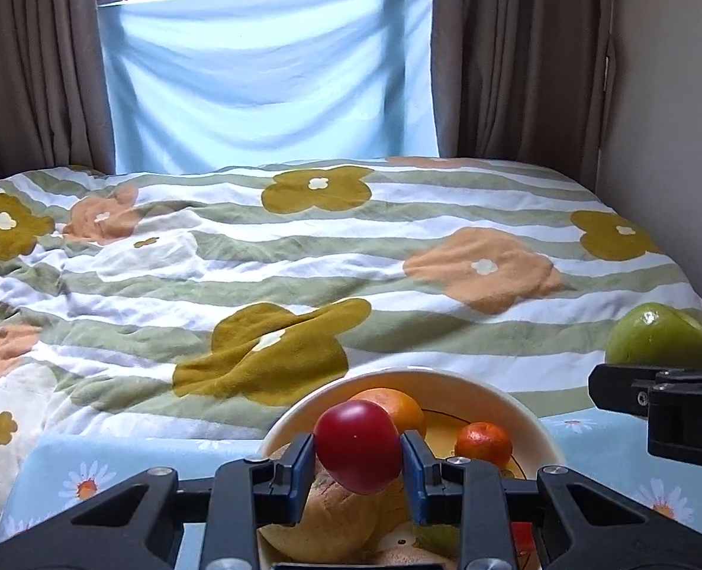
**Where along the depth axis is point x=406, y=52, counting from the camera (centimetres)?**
about 132.5 centimetres

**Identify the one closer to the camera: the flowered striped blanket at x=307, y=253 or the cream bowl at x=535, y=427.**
the cream bowl

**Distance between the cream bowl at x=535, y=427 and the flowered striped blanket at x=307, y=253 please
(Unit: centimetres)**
about 64.4 centimetres

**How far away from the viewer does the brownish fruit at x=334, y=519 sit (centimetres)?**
about 19.6 centimetres

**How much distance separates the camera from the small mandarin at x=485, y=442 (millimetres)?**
about 257 millimetres

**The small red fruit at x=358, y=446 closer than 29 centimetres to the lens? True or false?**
true

